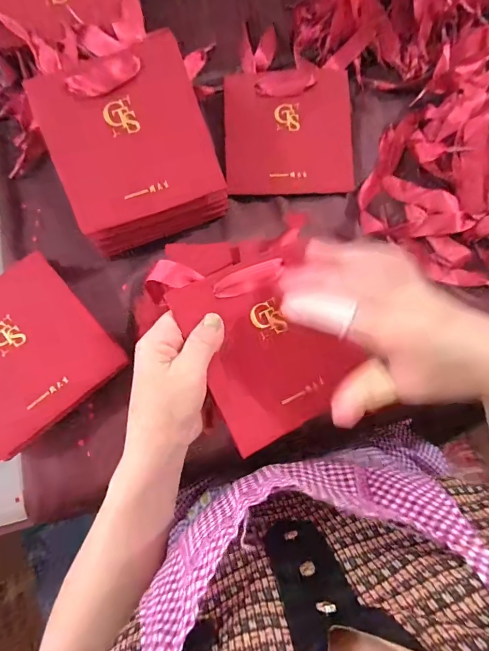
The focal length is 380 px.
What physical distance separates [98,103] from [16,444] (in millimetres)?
308

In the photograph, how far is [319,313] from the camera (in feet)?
0.83

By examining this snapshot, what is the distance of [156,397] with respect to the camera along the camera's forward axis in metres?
0.26

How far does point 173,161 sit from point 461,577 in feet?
1.23

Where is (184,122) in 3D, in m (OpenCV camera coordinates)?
(-0.056, -0.190, 0.353)

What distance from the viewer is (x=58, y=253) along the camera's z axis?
41.3cm

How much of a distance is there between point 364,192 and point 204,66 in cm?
24.5

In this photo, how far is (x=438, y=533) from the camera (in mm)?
223

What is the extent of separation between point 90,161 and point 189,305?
16.7 centimetres

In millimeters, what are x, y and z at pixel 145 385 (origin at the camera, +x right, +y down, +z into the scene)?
(-70, 43, 265)

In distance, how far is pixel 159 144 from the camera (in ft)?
1.15

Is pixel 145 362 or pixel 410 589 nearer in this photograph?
pixel 410 589

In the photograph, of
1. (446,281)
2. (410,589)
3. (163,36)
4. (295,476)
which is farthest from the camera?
(446,281)

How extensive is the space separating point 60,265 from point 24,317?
0.268ft

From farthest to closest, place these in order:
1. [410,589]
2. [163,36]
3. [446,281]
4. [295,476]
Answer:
[446,281] → [163,36] → [295,476] → [410,589]

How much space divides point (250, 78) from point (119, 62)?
15.8 cm

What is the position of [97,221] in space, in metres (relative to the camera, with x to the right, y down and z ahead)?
(-0.134, -0.094, 0.344)

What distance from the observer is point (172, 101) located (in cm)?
34.7

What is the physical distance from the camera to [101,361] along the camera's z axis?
14.07 inches

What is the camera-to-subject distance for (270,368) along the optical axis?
30.6 cm

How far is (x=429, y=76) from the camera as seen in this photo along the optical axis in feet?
1.43

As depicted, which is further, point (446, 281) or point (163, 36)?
point (446, 281)

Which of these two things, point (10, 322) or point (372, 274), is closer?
point (372, 274)
